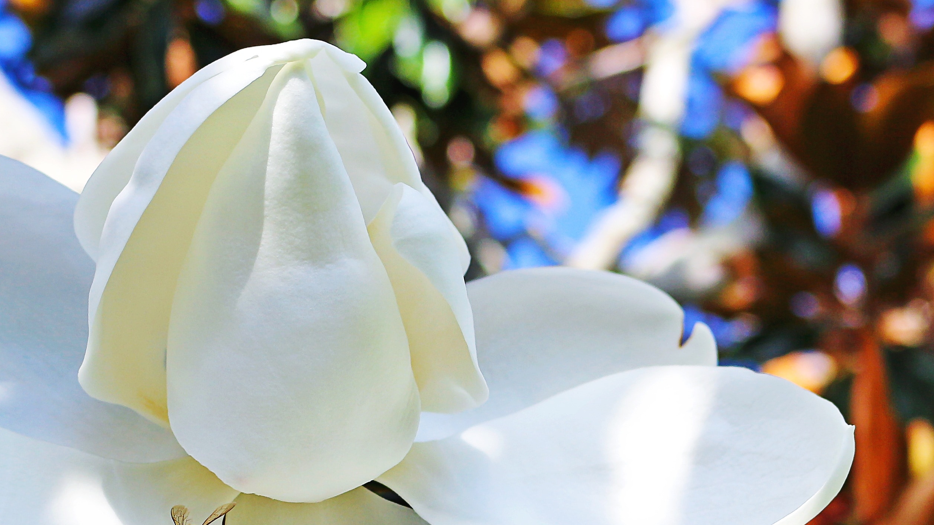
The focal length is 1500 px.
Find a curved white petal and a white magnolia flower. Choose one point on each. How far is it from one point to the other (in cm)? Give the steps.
Curved white petal: at (639, 468), depth ≈ 29.9 cm
White magnolia flower: at (273, 411), depth ≈ 26.9 cm
Difference across the image ≈ 7.4 cm
Depth difference = 29.9 - 26.9 = 3.0 cm
Total distance = √(difference across the image² + depth difference²) = √(7.4² + 3.0²) = 8.0 cm
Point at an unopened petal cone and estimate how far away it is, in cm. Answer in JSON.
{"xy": [290, 318], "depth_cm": 26.6}
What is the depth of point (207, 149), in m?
0.277
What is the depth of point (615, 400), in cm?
31.0
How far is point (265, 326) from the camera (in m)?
0.267
